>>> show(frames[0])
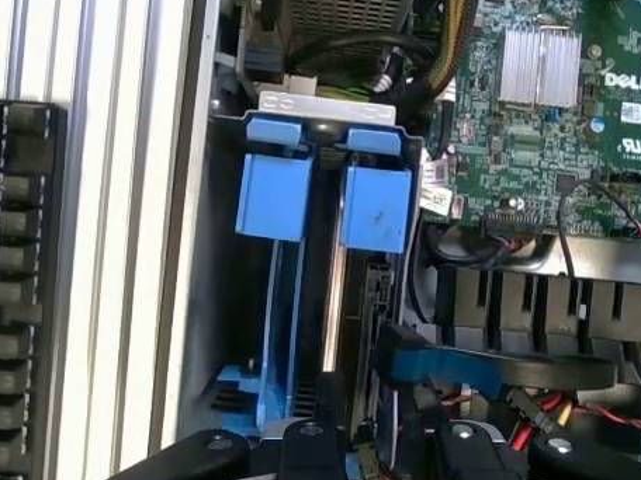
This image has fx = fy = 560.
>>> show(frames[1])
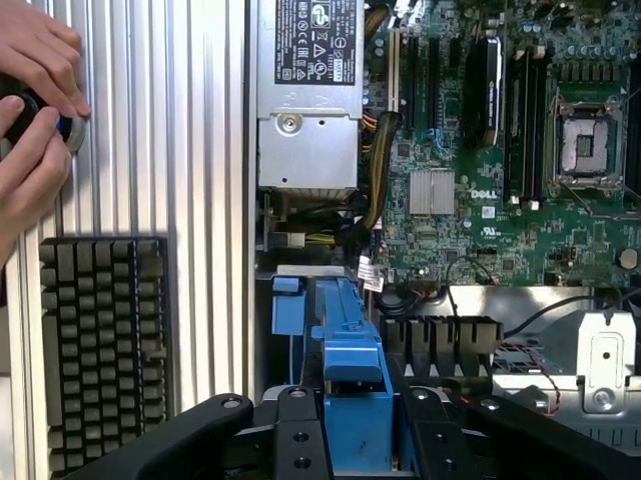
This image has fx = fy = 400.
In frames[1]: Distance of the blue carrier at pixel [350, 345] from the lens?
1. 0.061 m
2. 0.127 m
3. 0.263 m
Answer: 2. 0.127 m
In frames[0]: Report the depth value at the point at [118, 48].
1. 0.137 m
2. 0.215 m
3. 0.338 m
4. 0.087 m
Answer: 3. 0.338 m
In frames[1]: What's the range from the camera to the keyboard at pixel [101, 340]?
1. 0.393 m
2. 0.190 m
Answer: 1. 0.393 m
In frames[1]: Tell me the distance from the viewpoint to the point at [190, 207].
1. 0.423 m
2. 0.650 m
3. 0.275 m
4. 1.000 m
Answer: 1. 0.423 m
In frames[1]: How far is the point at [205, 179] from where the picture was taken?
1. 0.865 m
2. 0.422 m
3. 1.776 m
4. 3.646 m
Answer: 2. 0.422 m
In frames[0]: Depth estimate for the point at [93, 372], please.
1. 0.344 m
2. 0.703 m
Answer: 1. 0.344 m
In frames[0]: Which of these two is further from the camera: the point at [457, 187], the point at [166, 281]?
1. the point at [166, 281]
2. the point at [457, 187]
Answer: 2. the point at [457, 187]
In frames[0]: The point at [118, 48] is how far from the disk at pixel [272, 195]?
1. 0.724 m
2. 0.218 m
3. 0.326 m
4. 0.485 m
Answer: 2. 0.218 m
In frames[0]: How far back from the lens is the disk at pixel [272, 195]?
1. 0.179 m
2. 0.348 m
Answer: 1. 0.179 m
